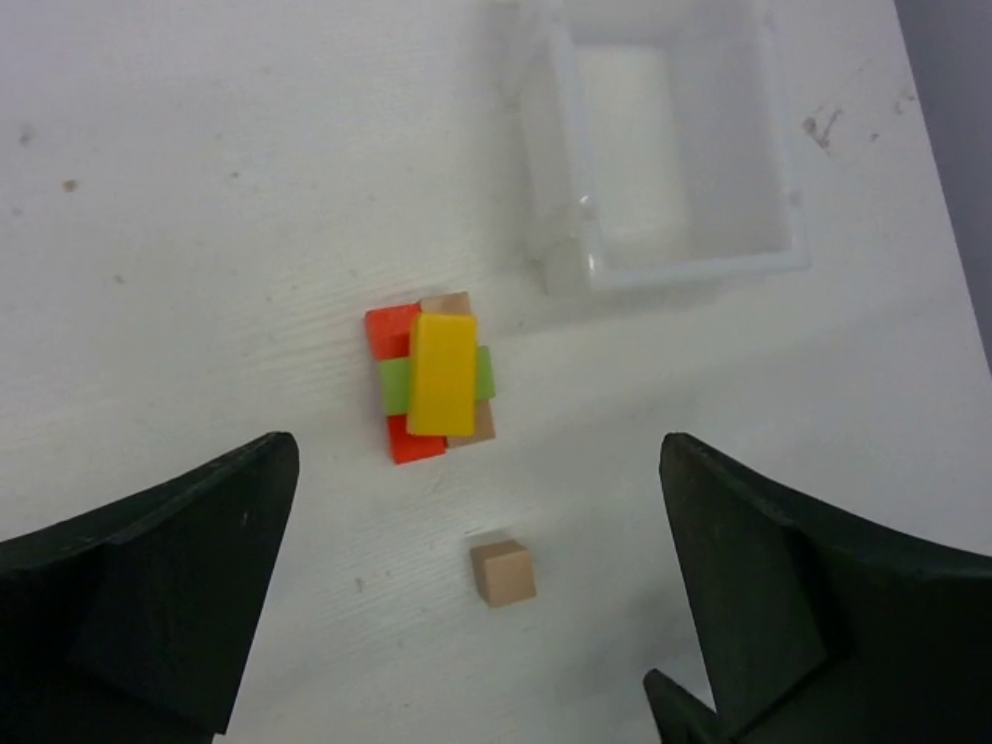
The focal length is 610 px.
Q1. If this image were a map with north pointing up, which of the plain brown block at (501, 564) or the yellow block at (442, 340) would lie further north?
A1. the yellow block

Q2. Reading the image from its top edge downward, does the lime green bar at (394, 371) come after the plain brown block at (501, 564)?
A2. no

